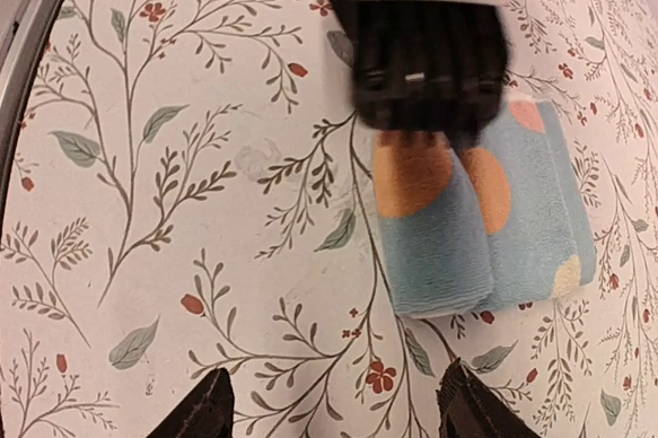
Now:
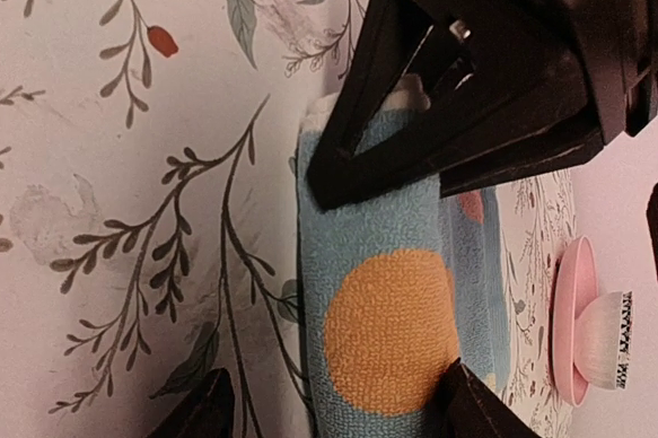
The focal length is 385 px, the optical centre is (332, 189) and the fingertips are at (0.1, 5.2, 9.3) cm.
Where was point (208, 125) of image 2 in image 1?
[333, 106]
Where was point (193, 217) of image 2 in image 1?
[333, 153]
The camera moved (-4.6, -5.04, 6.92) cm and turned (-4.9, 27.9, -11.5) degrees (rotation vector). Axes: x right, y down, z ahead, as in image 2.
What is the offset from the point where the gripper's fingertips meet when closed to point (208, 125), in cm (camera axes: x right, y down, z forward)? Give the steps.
In image 1: (333, 106)
Lens distortion: small
With the camera's turn undone = (333, 106) rotated by (4.9, -27.9, 11.5) degrees = (152, 40)
Disparity in y = 40 − 125 = -85 px
Pixels from centre = 40 − 189 = -149 px
Depth = (focal length × move down − pixels from centre × move ahead) / disparity = (385 × (-5.04) − (-149) × 6.92) / (-85) = (-1940.4 − (-1031.08)) / (-85) = -909.32 / (-85) = 10.7 cm
Right of the camera ≈ -3.6 cm
Down from the camera ≈ -1.8 cm
From the fingertips = (right, down, depth) − fingertips = (-3.6, -1.8, 10.7) − (0.1, 5.2, 9.3) = (-3.7, -7.0, 1.4) cm
Between the fingers? no
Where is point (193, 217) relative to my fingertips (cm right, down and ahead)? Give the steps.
In image 1: (333, 153)
Lens distortion: small
With the camera's turn undone = (333, 153) rotated by (4.9, -27.9, 11.5) degrees = (142, 93)
Disparity in y = 93 − 217 = -124 px
Pixels from centre = 93 − 189 = -96 px
Depth = (focal length × move down − pixels from centre × move ahead) / disparity = (385 × (-5.04) − (-96) × 6.92) / (-124) = (-1940.4 − (-664.32)) / (-124) = -1276.08 / (-124) = 10.3 cm
Right of the camera ≈ -3.9 cm
Down from the camera ≈ 0.8 cm
From the fingertips = (right, down, depth) − fingertips = (-3.9, 0.8, 10.3) − (0.1, 5.2, 9.3) = (-4.0, -4.4, 1.0) cm
Between the fingers? no
